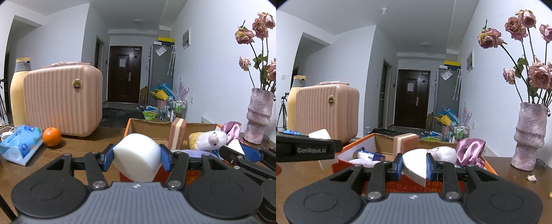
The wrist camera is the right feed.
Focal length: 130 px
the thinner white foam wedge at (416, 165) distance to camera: 12 cm
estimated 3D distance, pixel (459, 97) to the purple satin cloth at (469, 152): 287 cm
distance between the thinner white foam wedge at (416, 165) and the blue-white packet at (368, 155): 24 cm
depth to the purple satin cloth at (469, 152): 26 cm
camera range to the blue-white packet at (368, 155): 31 cm
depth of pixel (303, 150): 8 cm
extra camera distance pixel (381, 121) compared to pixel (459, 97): 115 cm
